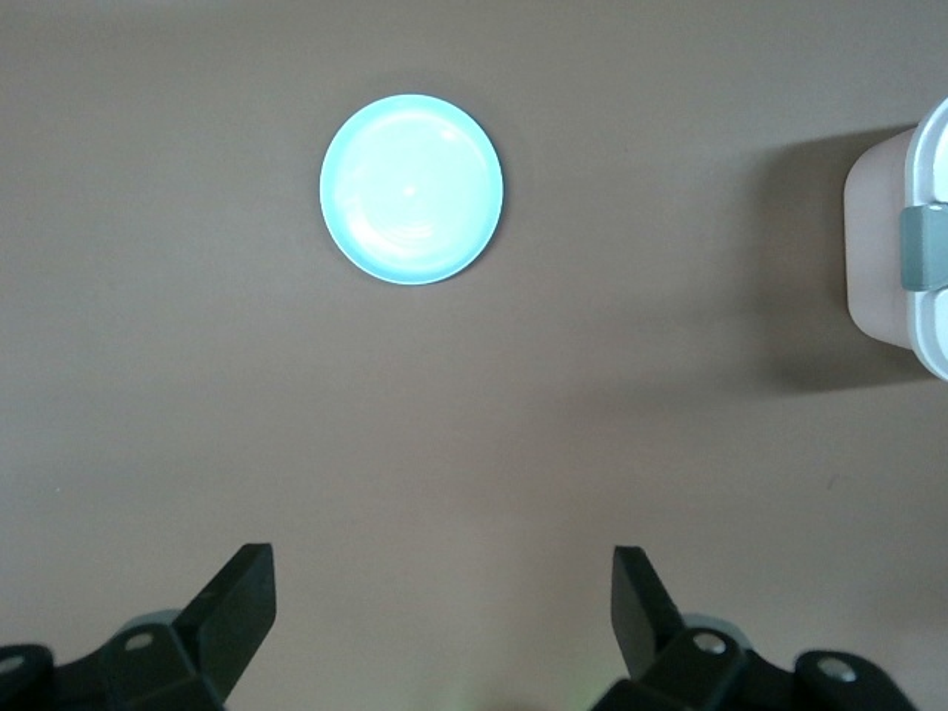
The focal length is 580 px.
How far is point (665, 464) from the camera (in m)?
0.628
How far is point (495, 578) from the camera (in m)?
0.660
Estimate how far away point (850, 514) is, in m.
0.628
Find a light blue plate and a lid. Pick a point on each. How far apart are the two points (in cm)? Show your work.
Light blue plate: pixel (409, 181), depth: about 58.5 cm
Lid: pixel (926, 162), depth: about 42.6 cm
Difference in the image plane: about 40.7 cm
Depth difference = 58.5 - 42.6 = 15.9 cm
Straight-line distance = sqrt(difference in the image plane^2 + depth difference^2) = sqrt(40.7^2 + 15.9^2) = 43.7 cm
